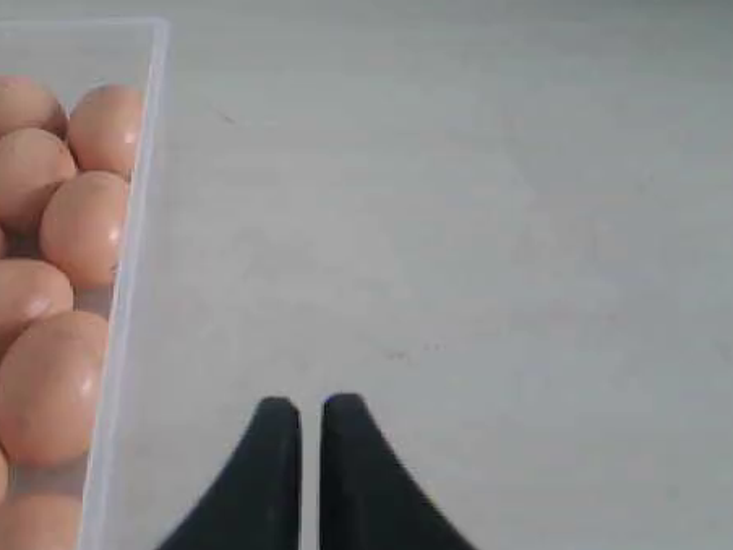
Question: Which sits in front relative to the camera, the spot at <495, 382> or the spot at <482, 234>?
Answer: spot at <495, 382>

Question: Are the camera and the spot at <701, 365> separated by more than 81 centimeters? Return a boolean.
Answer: false

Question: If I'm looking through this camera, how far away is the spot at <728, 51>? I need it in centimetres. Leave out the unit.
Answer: 49.8

